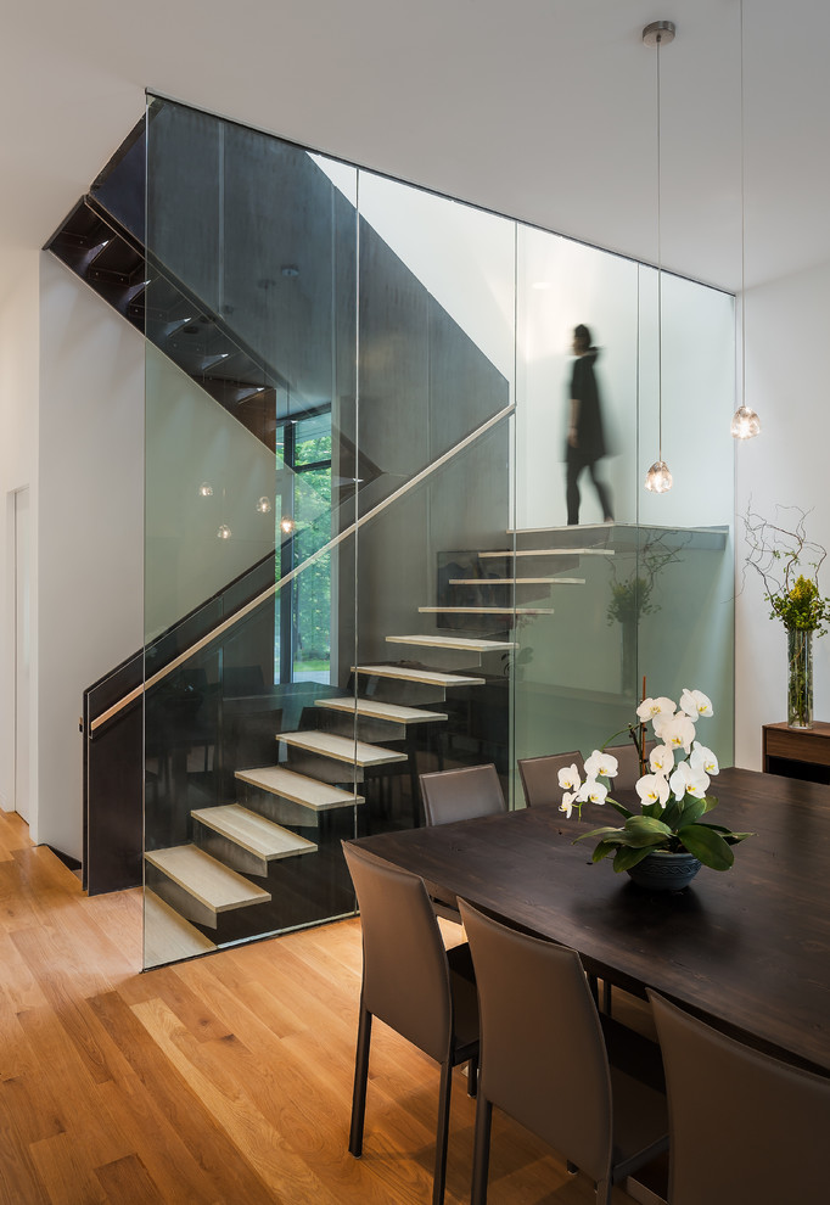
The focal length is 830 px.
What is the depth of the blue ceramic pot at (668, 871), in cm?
202.3
